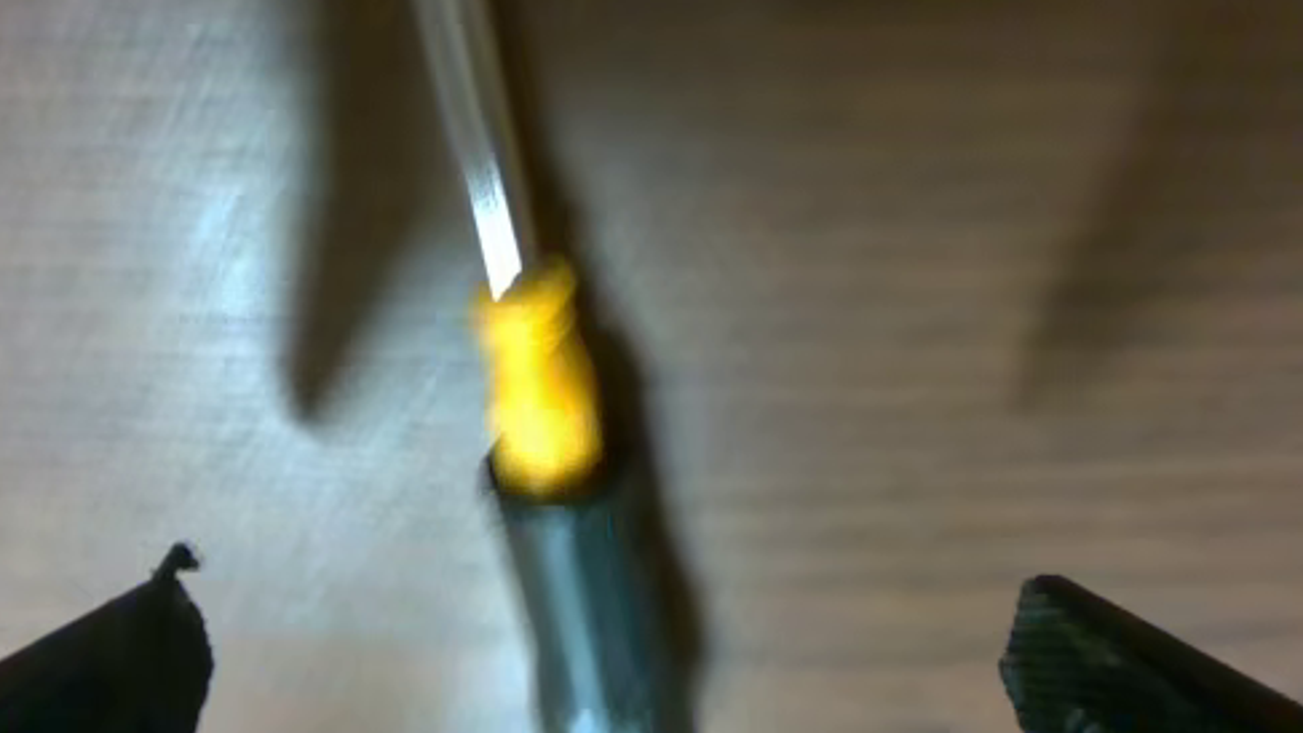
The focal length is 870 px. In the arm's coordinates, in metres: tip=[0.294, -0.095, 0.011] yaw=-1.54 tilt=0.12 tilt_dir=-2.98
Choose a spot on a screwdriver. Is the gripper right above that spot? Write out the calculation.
Screwdriver: at (611, 704)
Spot straight below the gripper: (597, 578)
Offset right in the image ~ 0.001 m
Offset up in the image ~ -0.023 m
Image right, in the arm's axes = (cos(yaw), sin(yaw)) = (cos(-1.54), sin(-1.54)) = (0.031, -1.000)
Image up, in the arm's axes = (-sin(yaw), cos(yaw)) = (1.000, 0.031)
Move = offset right * image right + offset up * image up = 0.001 * (0.031, -1.000) + (-0.023) * (1.000, 0.031) = (-0.023, -0.002) m
Goal = tip + move = (0.294, -0.095) + (-0.023, -0.002) = (0.271, -0.097) m
Distance to move = sqrt((-0.023)**2 + (-0.002)**2) = 0.023 m
Lined up (within 0.02 m)? 0.023 >= 0.02, so no
